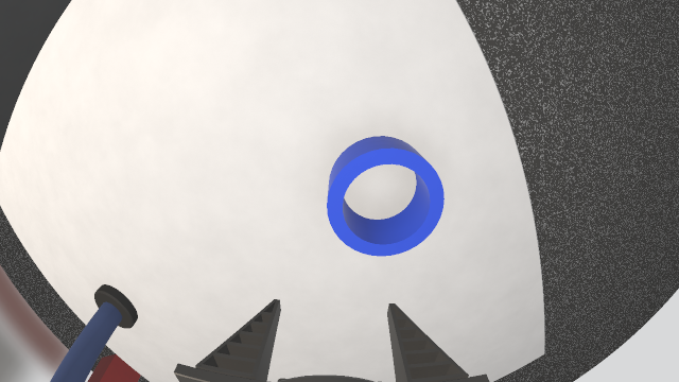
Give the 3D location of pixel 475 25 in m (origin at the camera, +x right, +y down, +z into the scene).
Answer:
(0.569, -0.688, 0.949)

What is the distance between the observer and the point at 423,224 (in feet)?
0.803

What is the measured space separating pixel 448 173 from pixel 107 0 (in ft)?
1.425

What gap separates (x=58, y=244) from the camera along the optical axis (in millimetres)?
322

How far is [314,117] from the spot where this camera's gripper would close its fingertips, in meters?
0.173

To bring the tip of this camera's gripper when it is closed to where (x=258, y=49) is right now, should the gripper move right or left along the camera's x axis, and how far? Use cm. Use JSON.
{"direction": "left", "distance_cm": 7.1}

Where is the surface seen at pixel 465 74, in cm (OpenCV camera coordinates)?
(12.1, -11.2, 23.8)

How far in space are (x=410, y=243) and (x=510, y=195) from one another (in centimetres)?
14.4

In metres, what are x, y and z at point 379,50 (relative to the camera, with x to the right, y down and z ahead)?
(0.036, -0.126, 0.232)

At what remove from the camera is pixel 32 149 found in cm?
25.4

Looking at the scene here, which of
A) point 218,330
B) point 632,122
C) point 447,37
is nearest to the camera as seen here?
point 447,37

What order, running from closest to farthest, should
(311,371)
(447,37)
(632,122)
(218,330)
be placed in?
(447,37) < (218,330) < (311,371) < (632,122)

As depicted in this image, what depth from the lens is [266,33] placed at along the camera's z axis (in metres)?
0.224

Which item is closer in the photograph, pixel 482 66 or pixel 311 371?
pixel 482 66

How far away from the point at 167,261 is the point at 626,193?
95.12 inches

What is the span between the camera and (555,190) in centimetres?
123.7

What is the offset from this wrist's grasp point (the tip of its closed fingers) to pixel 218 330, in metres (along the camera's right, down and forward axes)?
(-0.184, 0.150, 0.225)

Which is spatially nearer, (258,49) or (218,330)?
(258,49)

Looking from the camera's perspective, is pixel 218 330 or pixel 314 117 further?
pixel 218 330

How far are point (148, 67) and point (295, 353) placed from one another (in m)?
0.436

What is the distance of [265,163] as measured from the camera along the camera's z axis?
27.3cm

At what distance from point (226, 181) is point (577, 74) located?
5.295ft

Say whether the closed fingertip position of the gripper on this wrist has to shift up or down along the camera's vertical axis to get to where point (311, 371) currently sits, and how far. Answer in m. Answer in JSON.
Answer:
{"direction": "down", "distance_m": 0.241}

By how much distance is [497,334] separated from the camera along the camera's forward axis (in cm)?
38.7

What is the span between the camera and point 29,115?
9.20 inches

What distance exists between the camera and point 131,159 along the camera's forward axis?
0.268 meters

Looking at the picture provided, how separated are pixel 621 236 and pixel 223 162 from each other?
2566mm
